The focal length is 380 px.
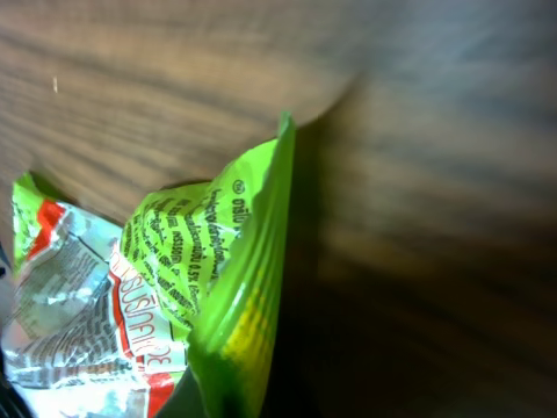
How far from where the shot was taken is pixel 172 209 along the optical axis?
0.283 ft

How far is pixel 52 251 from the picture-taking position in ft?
0.425

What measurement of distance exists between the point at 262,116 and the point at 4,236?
0.688 feet

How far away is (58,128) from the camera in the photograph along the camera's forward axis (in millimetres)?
112

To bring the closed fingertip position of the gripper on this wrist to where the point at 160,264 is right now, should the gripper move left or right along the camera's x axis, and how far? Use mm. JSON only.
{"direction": "left", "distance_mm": 19}

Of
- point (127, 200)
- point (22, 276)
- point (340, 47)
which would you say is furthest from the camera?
point (22, 276)

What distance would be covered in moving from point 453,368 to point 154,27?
0.086 metres

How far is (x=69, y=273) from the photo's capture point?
124mm

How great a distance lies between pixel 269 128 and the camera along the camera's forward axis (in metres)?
0.069

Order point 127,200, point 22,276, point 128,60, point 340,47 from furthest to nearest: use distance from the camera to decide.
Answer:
point 22,276, point 127,200, point 128,60, point 340,47

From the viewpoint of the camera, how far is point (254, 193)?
0.234 feet

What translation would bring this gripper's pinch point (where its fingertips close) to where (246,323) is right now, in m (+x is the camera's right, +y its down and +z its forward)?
(0.005, -0.016, -0.034)

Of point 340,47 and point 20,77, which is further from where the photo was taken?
point 20,77

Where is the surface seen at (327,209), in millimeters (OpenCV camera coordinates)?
(9, 0, 70)

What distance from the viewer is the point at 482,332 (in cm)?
6.5

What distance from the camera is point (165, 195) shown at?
9.1 centimetres

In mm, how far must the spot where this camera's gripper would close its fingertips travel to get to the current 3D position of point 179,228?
34

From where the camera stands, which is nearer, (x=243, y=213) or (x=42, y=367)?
(x=243, y=213)

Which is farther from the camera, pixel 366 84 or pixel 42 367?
pixel 42 367

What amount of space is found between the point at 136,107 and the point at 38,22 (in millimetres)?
39

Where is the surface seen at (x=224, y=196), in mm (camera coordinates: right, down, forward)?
(-11, -2, 76)

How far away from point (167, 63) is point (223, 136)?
0.062 ft

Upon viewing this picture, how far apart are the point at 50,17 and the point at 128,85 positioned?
0.031 meters

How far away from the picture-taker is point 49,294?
0.124 metres

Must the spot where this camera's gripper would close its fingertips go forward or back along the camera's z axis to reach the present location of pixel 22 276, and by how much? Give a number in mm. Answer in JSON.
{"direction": "forward", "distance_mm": 37}

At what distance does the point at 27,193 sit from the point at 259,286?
0.389 ft

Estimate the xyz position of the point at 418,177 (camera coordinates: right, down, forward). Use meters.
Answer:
(0.021, -0.005, 0.058)
